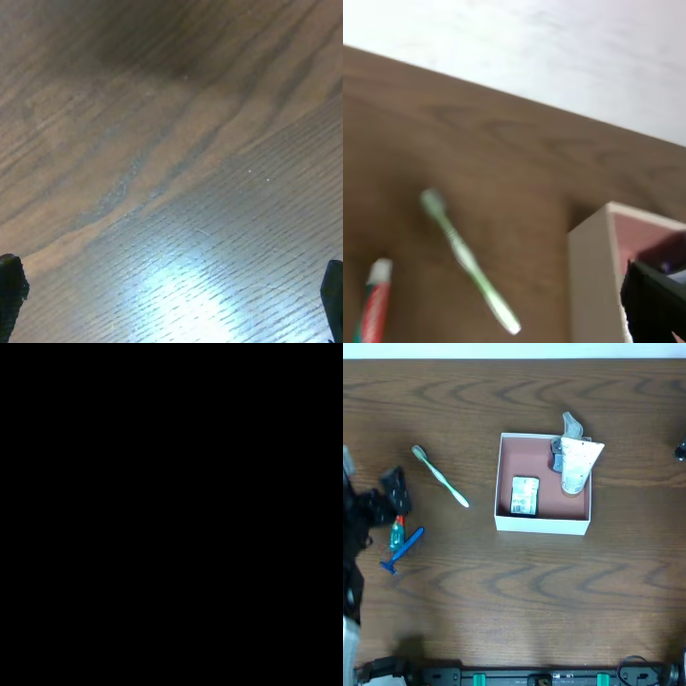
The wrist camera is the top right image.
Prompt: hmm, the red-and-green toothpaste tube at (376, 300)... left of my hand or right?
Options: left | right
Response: left

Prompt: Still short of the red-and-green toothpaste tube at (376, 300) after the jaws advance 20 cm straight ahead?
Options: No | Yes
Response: No

